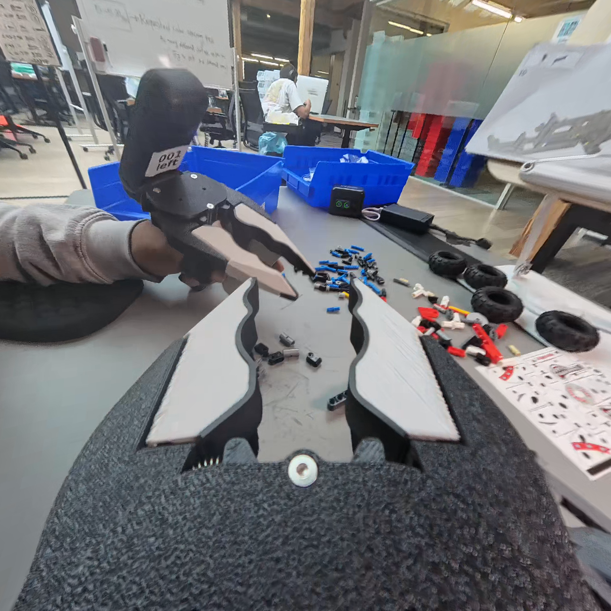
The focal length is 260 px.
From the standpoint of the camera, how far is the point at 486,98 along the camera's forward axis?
3.401m

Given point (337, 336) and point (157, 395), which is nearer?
point (157, 395)

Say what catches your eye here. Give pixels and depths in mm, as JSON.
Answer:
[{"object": "short black beam", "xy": [337, 400], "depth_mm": 209}]

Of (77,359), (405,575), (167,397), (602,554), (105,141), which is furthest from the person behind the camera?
(105,141)

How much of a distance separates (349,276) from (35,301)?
14.29 inches

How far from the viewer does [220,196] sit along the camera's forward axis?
24.4cm

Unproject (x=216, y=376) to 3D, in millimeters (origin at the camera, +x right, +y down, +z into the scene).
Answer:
(-27, 21, 77)

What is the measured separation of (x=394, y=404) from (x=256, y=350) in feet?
0.657

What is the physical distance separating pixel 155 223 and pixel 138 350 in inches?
4.80

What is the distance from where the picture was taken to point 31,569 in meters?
0.117

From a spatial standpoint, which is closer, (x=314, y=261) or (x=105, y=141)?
(x=314, y=261)

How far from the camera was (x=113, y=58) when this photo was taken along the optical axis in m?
1.650

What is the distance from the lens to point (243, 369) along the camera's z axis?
0.079m

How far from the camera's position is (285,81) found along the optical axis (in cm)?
266.6

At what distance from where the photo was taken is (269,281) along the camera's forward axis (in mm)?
218

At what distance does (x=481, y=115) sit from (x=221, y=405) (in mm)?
4986

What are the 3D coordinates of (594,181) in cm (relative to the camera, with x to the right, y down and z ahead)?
(29.1, -12.5, 25.9)

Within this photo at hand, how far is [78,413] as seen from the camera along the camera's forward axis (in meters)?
0.194
